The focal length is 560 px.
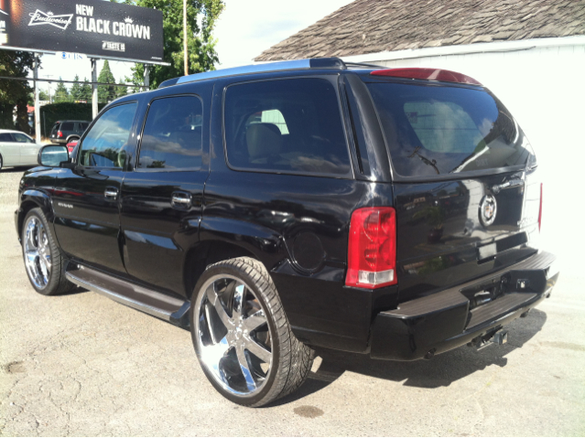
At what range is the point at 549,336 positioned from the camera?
4490 mm

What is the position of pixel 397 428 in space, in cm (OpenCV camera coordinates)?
(58, 116, 310)

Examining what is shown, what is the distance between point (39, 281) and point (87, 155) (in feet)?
5.10

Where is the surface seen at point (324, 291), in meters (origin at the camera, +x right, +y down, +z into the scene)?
(0.16, 0.37, 2.89)

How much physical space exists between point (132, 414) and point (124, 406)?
13cm

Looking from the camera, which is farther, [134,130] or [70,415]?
[134,130]

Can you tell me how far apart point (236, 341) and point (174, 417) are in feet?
1.86

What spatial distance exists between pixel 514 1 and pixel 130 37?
25674 millimetres

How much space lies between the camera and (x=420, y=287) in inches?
116

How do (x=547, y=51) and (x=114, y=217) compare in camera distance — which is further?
(x=547, y=51)

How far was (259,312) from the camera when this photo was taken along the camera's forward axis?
3.32 metres

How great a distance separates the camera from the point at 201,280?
3.50 m

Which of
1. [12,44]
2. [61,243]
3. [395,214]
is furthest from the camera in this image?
[12,44]

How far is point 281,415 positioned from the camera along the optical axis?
326cm

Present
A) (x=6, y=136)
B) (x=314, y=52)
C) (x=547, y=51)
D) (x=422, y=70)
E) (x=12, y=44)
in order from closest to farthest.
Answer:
(x=422, y=70), (x=547, y=51), (x=314, y=52), (x=6, y=136), (x=12, y=44)

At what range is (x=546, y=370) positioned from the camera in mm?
3847

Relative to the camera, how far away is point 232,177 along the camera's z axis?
345 centimetres

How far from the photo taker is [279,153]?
328 centimetres

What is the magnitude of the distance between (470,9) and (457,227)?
9599mm

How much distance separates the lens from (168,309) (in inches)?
153

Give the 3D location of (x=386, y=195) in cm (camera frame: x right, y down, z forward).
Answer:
(47, -12, 277)

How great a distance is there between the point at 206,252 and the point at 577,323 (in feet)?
10.8

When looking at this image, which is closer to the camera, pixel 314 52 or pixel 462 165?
pixel 462 165
